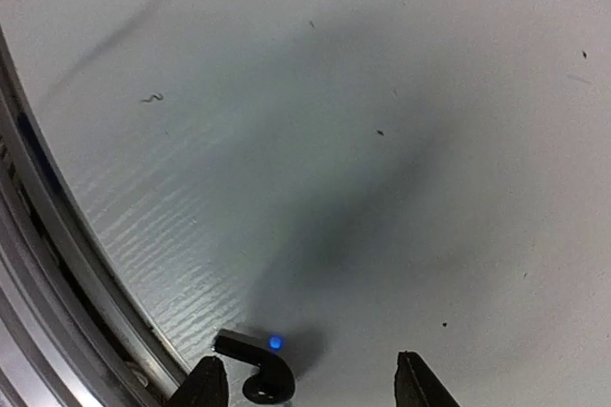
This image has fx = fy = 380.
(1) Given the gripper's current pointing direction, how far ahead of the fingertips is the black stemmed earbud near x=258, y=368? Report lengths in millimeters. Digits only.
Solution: 17
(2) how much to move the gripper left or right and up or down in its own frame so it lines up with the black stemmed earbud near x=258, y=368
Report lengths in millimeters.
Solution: left 18 / down 20
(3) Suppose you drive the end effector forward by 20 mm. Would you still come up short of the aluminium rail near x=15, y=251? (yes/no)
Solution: Yes.
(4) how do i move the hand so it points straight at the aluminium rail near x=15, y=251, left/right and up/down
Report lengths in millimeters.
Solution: left 114 / up 15
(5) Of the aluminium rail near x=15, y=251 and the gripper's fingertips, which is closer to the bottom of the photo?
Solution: The gripper's fingertips.
